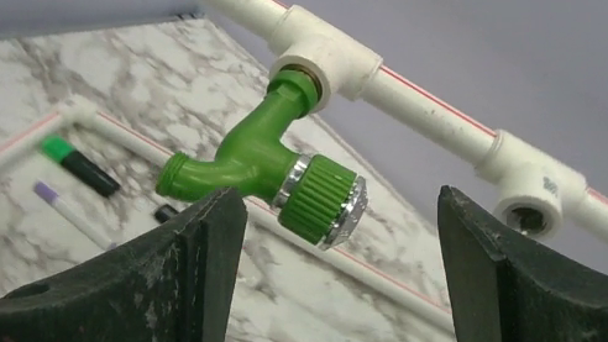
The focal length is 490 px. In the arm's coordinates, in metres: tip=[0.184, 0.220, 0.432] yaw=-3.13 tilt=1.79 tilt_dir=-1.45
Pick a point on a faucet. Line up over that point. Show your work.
Faucet: pixel (245, 158)
Where the gripper would land: below the picture
Offset right in the picture ≈ -0.026 m
Offset up in the picture ≈ 0.055 m
Picture right, in the arm's axes = (cos(yaw), sin(yaw)) = (cos(-3.13), sin(-3.13)) = (-1.000, -0.012)
Picture up, in the arm's axes = (-sin(yaw), cos(yaw)) = (0.012, -1.000)
Move = offset right * picture right + offset up * picture up = -0.026 * (-1.000, -0.012) + 0.055 * (0.012, -1.000) = (0.027, -0.055) m
Goal = tip + move = (0.184, 0.220) + (0.027, -0.055) = (0.211, 0.165) m
Distance to move = sqrt(0.027^2 + (-0.055)^2) = 0.061 m
Lined up before the move (within 0.02 m)? 0.061 >= 0.02, so no
